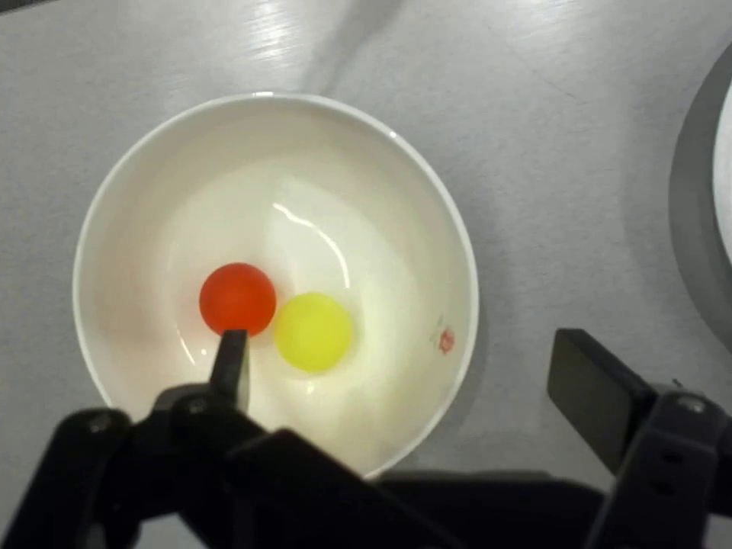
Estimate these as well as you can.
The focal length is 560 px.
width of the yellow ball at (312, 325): 4 cm
